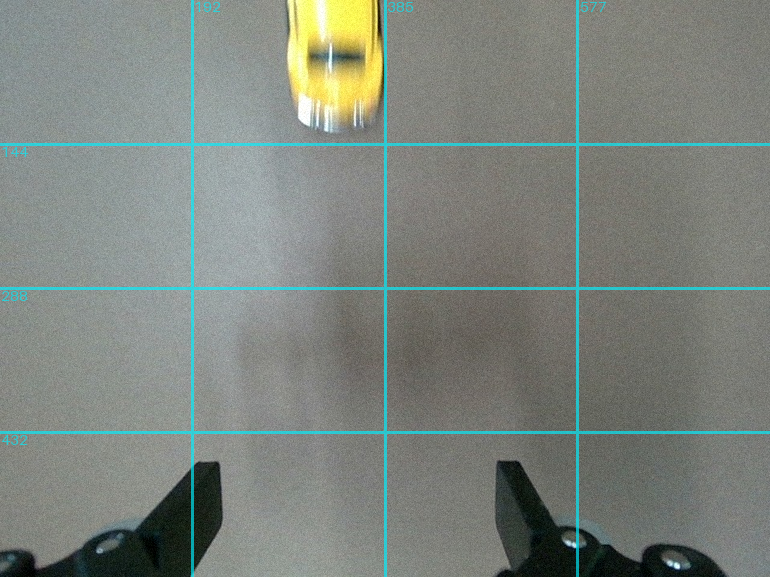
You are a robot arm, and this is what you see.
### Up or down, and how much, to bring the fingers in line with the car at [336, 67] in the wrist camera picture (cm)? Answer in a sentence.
You need 16.7 cm up.

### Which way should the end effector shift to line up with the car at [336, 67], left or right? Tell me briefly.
Left, I think.

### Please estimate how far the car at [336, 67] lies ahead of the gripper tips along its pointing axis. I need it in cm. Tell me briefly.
Approx. 7.7 cm.

